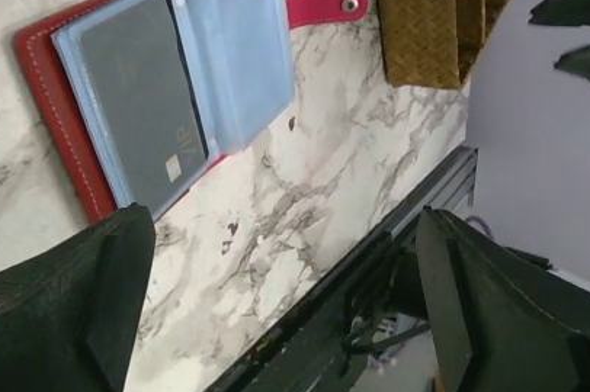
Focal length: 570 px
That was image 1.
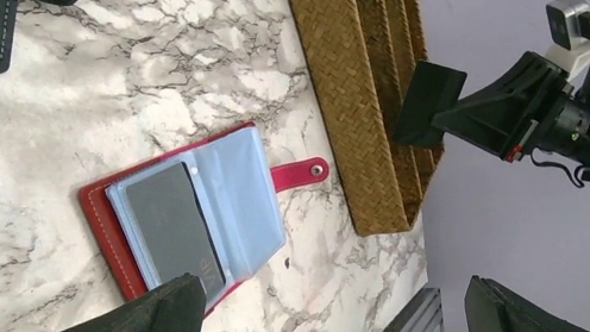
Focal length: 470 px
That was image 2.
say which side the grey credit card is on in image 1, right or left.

left

